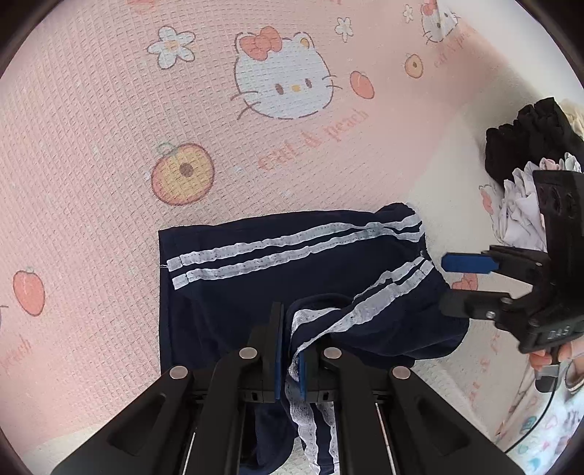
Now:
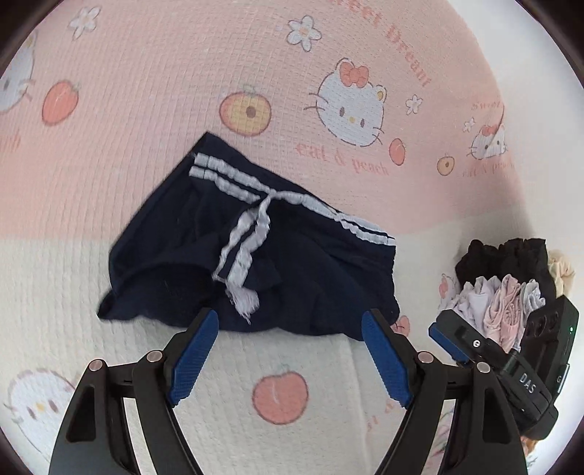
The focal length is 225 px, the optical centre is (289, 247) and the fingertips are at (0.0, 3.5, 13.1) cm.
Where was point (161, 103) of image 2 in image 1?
[101, 228]
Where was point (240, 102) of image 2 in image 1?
[169, 169]
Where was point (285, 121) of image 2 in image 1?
[228, 148]
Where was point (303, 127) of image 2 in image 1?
[251, 138]
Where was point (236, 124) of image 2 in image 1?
[182, 195]
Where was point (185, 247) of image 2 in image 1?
[225, 359]
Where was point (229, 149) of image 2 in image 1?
[192, 231]
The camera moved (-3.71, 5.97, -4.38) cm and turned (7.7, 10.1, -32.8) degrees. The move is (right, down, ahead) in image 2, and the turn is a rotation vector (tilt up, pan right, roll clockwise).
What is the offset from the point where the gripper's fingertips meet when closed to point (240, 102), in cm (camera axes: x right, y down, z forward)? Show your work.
Same point in image 1: (169, 169)
Lens distortion: large, but it mostly cancels out here
With the camera's turn undone = (169, 169) rotated by (-7.7, -10.1, 32.8) degrees = (182, 130)
Parallax in x = 182 − 240 = -58 px
Pixels from centre = 182 − 289 = -107 px
Depth = (focal length × move right − pixels from centre × move ahead) ÷ parallax = (225 × (-3.71) − (-107) × (-4.38)) ÷ (-58) = (-834.75 − 468.66) ÷ (-58) = -1303.41 ÷ (-58) = 22.5 cm
Right of the camera ≈ -5.8 cm
Down from the camera ≈ -17.3 cm
From the fingertips = (right, down, depth) − fingertips = (-5.8, -17.3, 22.5) − (0.0, 3.5, 13.1) = (-5.8, -20.8, 9.4) cm
Would closing now pinch that exact spot? no
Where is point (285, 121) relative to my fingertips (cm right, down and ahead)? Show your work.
Same point in image 1: (228, 148)
Lens distortion: large, but it mostly cancels out here
With the camera's turn undone = (228, 148) rotated by (-7.7, -10.1, 32.8) degrees = (246, 150)
Parallax in x = 246 − 285 = -39 px
Pixels from centre = 246 − 289 = -43 px
Depth = (focal length × move right − pixels from centre × move ahead) ÷ parallax = (225 × (-3.71) − (-43) × (-4.38)) ÷ (-39) = (-834.75 − 188.34) ÷ (-39) = -1023.09 ÷ (-39) = 26.2 cm
Right of the camera ≈ -0.5 cm
Down from the camera ≈ -16.4 cm
From the fingertips = (right, down, depth) − fingertips = (-0.5, -16.4, 26.2) − (0.0, 3.5, 13.1) = (-0.5, -19.9, 13.1) cm
Would closing now pinch that exact spot? no
